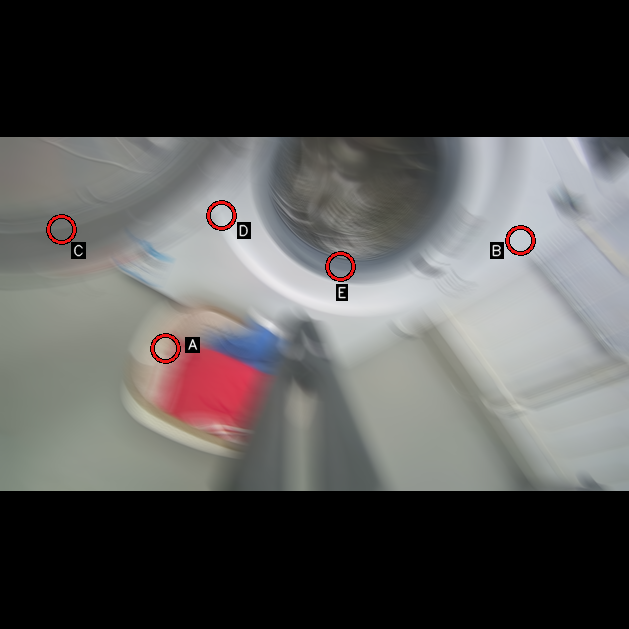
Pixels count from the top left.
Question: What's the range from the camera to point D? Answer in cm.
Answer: It's roughly 43.7 centimetres from the lens.

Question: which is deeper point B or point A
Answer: Point A is more distant.

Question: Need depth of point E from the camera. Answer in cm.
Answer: Somewhere near 52.2 centimetres.

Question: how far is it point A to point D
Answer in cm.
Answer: The distance is about 29.2 centimetres.

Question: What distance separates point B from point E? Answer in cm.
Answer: It comes to 33.3 centimetres.

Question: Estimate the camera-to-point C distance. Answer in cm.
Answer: About 21.8 centimetres from the camera.

